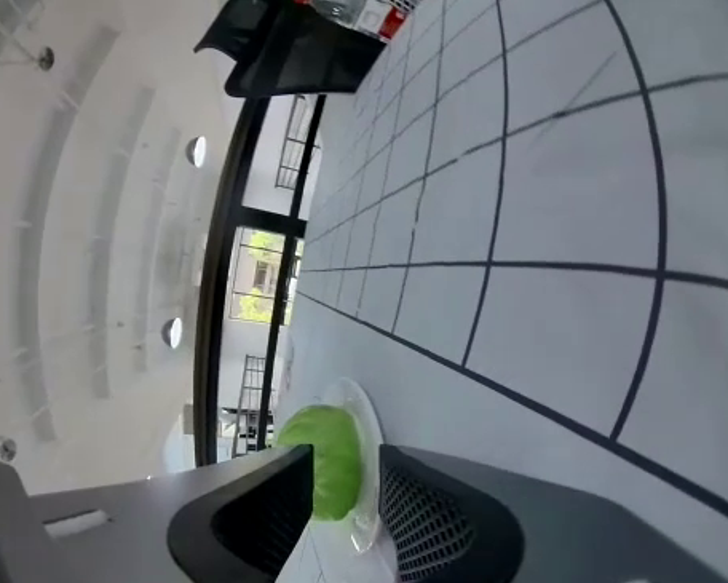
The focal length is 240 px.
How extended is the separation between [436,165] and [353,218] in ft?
0.526

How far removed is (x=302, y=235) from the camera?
73.9 centimetres

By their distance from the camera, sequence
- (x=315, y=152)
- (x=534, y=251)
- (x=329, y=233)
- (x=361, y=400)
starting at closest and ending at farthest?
(x=534, y=251), (x=361, y=400), (x=329, y=233), (x=315, y=152)

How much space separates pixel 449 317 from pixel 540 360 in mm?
54

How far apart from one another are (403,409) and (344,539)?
0.518 feet

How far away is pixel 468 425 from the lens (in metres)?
0.095

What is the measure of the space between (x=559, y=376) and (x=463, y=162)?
4.88 inches

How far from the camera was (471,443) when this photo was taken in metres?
0.090

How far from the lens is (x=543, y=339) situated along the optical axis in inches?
3.02

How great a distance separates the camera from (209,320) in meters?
0.626

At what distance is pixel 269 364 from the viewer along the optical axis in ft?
2.364

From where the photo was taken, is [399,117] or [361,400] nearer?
[361,400]

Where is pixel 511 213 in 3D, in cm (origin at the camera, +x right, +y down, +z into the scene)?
(6.6, -3.6, 10.0)

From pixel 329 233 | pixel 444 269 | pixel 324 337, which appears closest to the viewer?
pixel 444 269

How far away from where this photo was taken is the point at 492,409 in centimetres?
8.7

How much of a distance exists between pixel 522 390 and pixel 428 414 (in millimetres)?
57

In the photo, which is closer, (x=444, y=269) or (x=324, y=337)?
(x=444, y=269)

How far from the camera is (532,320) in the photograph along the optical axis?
0.083m

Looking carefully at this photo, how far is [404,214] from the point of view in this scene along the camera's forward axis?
0.189 meters

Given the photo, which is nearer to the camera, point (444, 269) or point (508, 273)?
point (508, 273)

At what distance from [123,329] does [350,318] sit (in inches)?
205.38

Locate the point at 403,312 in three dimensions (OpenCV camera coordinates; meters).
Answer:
(0.027, 0.014, 0.167)

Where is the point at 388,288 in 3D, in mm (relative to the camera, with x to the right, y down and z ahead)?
(20, -3, 192)
